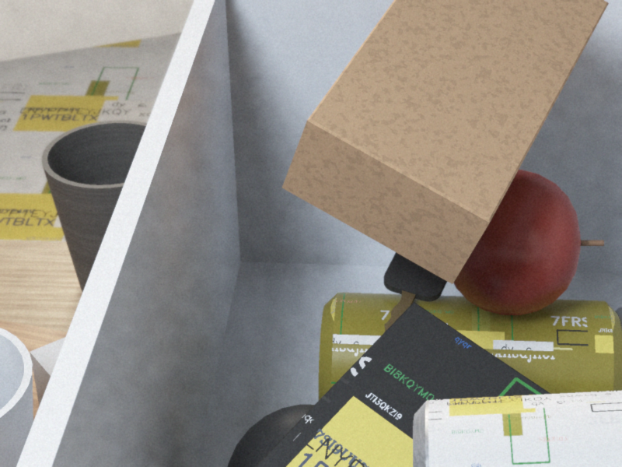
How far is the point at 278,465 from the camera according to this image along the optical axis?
0.458 m

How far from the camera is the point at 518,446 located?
0.380 metres

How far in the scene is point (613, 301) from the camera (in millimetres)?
687

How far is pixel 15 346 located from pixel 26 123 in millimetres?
2264

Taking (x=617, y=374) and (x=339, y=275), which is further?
(x=339, y=275)

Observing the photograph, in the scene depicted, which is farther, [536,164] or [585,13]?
[536,164]

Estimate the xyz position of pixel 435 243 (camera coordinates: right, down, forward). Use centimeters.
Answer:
(4.7, 0.4, 49.7)

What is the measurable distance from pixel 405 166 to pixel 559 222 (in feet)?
0.300

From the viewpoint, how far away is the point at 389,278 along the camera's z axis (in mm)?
586

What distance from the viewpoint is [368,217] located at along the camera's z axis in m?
0.504

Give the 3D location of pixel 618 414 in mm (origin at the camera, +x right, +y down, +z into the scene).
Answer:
(89, 53, 384)

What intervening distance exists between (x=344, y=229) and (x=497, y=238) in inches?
7.12

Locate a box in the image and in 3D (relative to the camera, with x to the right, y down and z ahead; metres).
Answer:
[438, 120], at (0.048, -0.043, 0.498)

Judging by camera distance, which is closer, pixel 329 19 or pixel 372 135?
pixel 372 135

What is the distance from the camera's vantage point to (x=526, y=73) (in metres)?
0.524

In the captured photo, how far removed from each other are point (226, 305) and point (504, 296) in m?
0.180

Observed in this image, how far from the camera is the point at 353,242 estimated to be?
0.711 metres

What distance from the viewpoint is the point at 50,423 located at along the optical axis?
36.6 cm
